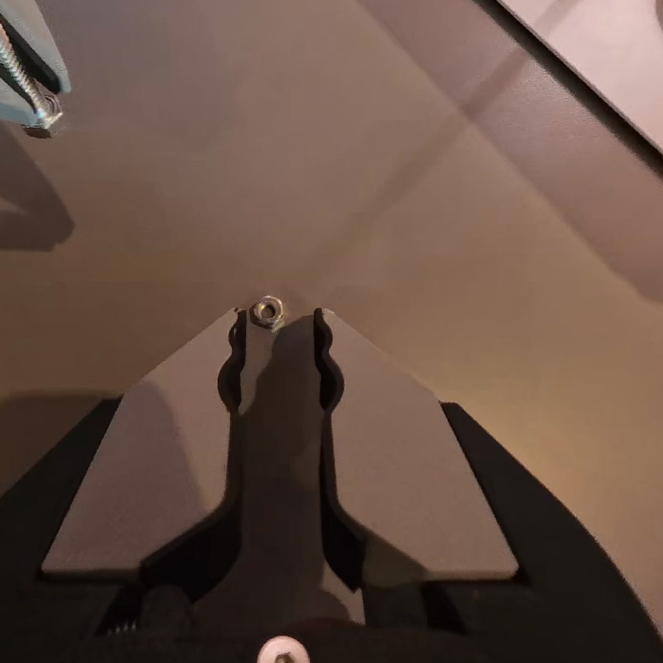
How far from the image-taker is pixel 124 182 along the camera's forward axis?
0.553 ft

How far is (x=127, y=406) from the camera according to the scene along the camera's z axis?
8.8 centimetres

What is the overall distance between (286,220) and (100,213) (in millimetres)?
70

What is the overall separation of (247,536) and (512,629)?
100 millimetres

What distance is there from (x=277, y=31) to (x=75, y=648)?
0.714 ft

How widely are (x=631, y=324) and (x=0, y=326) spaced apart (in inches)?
8.79

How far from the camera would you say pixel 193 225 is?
16.7 cm

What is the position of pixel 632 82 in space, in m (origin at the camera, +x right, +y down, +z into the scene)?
(0.115, -0.097, 0.196)

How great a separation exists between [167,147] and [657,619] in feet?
0.76

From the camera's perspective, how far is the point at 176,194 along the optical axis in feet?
0.56

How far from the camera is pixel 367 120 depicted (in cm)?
18.6

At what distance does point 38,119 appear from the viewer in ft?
0.30

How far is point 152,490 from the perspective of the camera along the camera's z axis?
0.07 meters

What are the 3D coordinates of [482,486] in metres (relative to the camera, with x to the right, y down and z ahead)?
(0.025, 0.026, 0.078)

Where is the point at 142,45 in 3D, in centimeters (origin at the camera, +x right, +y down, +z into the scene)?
(-8.0, -11.9, 18.6)

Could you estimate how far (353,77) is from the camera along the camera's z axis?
0.19 metres

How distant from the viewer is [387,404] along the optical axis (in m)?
0.10

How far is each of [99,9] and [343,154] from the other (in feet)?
0.40
